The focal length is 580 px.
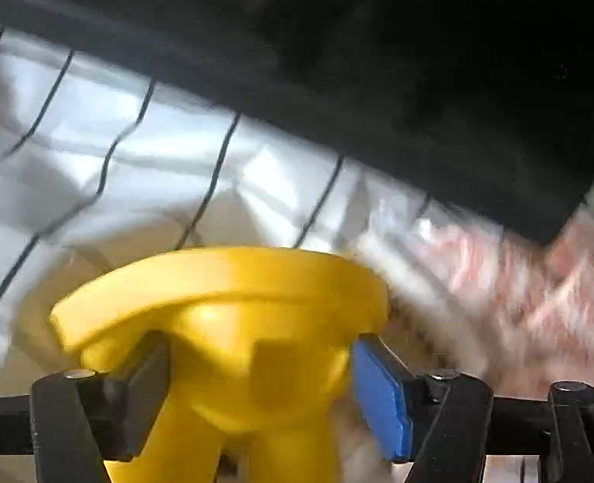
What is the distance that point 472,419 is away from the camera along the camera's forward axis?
0.09 m

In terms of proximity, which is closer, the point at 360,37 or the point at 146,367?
the point at 146,367

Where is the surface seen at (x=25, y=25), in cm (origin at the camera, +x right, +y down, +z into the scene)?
(-9.3, -7.4, 17.7)

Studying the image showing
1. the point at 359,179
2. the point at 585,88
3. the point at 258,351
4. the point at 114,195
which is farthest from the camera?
the point at 359,179

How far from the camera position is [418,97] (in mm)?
173

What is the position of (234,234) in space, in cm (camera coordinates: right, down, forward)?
(-2.5, -0.3, 23.9)

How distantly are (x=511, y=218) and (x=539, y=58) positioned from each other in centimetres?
5.8

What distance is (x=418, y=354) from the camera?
0.21 m

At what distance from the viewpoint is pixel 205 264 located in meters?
0.13

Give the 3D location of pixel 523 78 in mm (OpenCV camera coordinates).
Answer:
(68, -48, 161)

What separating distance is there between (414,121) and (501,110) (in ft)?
0.09

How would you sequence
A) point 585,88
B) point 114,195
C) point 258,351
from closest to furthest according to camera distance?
point 258,351
point 585,88
point 114,195

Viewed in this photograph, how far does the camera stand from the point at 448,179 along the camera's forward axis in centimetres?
18.7

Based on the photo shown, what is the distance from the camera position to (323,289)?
0.454 ft

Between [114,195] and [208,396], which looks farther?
[114,195]

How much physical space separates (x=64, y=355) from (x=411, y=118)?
0.419 feet

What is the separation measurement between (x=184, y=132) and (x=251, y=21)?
8.7 centimetres

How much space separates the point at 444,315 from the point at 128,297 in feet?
0.43

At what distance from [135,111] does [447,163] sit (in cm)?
14.0

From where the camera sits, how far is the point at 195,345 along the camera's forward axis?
13.8 centimetres

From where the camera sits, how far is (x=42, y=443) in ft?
0.25

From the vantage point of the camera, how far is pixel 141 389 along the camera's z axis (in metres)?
0.11

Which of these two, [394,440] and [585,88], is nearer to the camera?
[394,440]
